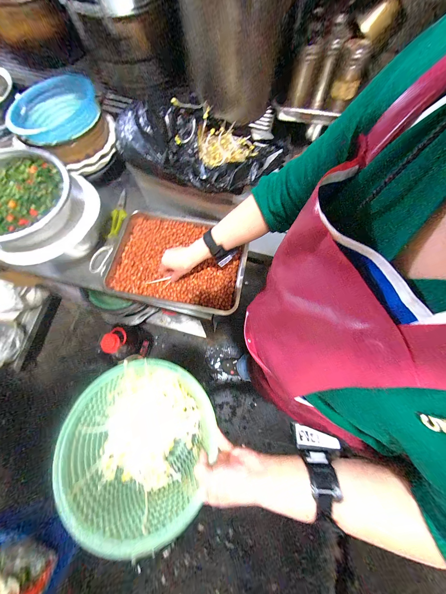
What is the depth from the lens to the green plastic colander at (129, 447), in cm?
35.8
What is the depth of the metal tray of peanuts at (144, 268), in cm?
60.9
